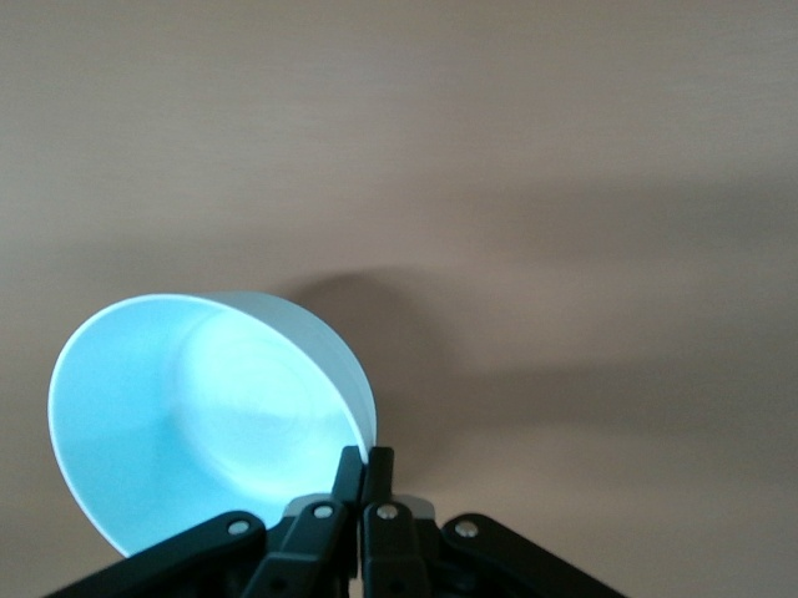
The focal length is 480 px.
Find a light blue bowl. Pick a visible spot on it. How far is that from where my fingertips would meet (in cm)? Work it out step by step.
Where the fingertips would meet: at (370, 476), depth ≈ 16.4 cm
Light blue bowl: at (201, 405), depth ≈ 20.2 cm
Ahead = object depth - fingertip depth = 20.2 - 16.4 = 3.8 cm
Right of the fingertips ≈ -7.4 cm
Down from the fingertips ≈ -1.6 cm
Straight-line distance = √(ahead² + right² + down²) = √(3.8² + (-7.4)² + (-1.6)²) = 8.5 cm
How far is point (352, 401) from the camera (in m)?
0.15
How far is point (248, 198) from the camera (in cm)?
22.0
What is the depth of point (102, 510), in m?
0.17
